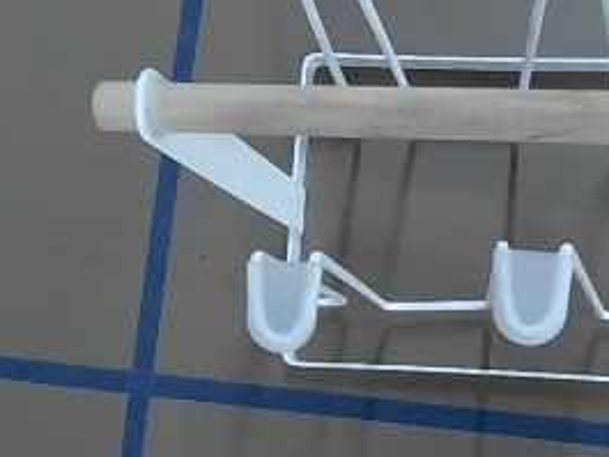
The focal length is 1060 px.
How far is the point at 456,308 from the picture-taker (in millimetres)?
423

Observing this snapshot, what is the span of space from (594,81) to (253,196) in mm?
150

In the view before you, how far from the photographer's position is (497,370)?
41.4 cm

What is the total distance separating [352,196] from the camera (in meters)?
0.448

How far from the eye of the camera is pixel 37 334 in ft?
1.571

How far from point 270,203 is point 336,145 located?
6.1 centimetres

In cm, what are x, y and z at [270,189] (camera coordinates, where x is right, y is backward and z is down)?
(-1.3, -40.2, -1.5)

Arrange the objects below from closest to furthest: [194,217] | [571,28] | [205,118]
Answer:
[205,118] < [571,28] < [194,217]

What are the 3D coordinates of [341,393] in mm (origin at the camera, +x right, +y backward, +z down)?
(15, -439, 69)

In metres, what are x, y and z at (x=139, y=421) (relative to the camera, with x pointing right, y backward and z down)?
(-0.070, -0.461, 0.083)

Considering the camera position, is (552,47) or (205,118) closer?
(205,118)

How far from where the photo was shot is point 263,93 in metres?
0.281

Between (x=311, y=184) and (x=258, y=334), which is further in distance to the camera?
(x=311, y=184)

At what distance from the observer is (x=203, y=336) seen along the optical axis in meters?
0.459

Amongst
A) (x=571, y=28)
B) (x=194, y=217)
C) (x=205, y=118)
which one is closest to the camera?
(x=205, y=118)

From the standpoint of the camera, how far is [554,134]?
262 mm

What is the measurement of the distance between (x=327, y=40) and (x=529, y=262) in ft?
0.654

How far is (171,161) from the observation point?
47.4cm

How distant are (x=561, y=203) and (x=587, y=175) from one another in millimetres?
15

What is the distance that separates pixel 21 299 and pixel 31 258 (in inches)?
0.74

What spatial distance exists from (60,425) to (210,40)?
18.1 centimetres

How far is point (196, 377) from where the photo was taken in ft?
1.500

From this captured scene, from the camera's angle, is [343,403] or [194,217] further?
[194,217]
